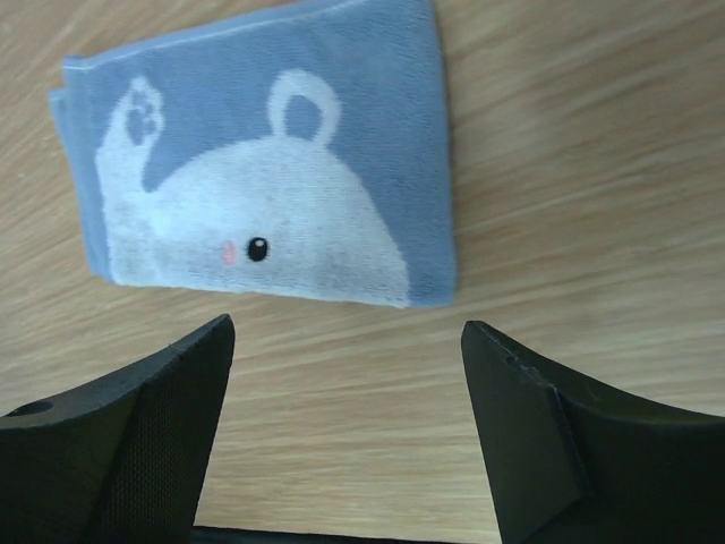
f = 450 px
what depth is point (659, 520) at ~6.1 cm
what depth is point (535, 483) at ~9.4 cm
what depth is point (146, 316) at ~30.6 cm
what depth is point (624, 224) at ~16.7 cm
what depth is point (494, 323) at ~20.0 cm
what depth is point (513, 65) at ~16.9 cm
